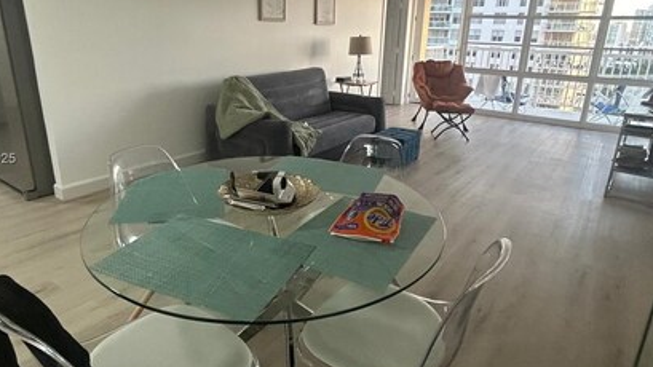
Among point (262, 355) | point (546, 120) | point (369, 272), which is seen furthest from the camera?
point (546, 120)

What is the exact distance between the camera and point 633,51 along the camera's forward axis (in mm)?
5519

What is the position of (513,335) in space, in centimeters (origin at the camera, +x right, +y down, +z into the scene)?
(86, 70, 195)

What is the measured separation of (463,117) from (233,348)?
17.0ft

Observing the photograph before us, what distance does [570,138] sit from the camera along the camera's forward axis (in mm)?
5432

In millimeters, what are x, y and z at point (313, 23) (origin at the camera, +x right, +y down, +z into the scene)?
(-155, -1928, 4833)

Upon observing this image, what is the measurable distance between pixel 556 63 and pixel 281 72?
4.30m

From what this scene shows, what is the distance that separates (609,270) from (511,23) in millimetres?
4924

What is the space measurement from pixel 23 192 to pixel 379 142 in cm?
269

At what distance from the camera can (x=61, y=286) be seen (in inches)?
84.7

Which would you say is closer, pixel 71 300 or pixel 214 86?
pixel 71 300

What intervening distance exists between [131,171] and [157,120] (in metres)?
1.50

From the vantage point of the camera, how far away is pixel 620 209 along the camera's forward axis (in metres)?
3.30

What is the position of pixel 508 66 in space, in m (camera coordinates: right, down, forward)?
(2.86, -1.86, 6.42)

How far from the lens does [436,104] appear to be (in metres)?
5.11

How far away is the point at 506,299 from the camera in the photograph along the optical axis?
2.20 metres

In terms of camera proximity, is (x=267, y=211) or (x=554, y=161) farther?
(x=554, y=161)

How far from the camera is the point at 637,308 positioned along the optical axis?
2.16 metres

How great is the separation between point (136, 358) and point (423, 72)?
5146 mm

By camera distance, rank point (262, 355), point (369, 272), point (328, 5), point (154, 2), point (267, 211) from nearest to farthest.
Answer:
point (369, 272)
point (267, 211)
point (262, 355)
point (154, 2)
point (328, 5)

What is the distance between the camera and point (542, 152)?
475 centimetres

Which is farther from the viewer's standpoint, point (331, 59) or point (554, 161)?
point (331, 59)

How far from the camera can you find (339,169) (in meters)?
1.92
